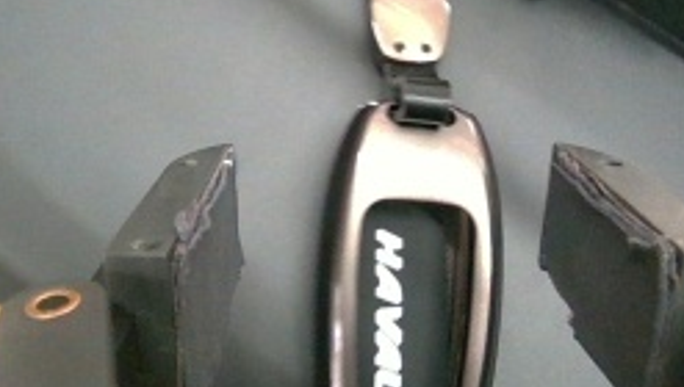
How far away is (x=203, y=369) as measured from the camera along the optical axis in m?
0.083

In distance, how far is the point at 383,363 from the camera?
12.3 cm

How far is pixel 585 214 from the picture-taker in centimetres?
8.5

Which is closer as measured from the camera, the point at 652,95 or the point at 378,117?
the point at 378,117

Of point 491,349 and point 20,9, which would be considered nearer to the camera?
point 491,349

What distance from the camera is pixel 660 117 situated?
0.163 metres

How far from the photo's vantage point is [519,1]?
16.6cm

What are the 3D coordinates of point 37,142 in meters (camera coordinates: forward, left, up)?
(0.148, 0.075, 0.013)

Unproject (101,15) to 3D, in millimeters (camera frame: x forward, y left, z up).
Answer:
(155, 63, 47)

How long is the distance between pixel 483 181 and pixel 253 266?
58 millimetres

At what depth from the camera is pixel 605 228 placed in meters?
0.080

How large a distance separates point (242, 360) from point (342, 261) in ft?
0.125

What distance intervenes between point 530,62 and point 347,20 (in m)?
0.051

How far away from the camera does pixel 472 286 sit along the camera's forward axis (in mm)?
127

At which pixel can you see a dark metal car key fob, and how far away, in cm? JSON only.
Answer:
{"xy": [416, 302], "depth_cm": 12.8}

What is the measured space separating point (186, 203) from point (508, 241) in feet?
0.315

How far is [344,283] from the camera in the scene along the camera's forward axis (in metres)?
0.126
